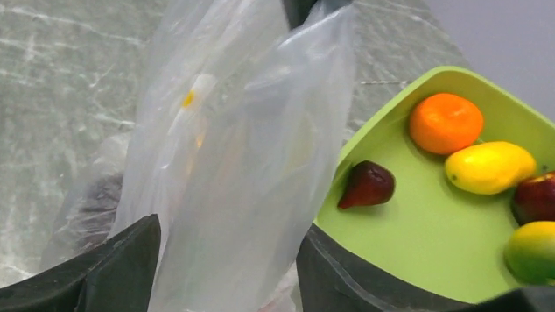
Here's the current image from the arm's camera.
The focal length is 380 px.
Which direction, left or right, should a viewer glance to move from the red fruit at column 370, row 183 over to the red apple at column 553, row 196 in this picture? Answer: right
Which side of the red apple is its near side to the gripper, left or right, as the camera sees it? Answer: left
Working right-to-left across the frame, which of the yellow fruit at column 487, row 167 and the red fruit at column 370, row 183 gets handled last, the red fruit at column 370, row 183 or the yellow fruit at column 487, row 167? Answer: the red fruit
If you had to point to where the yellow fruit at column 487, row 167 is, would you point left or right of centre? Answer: right
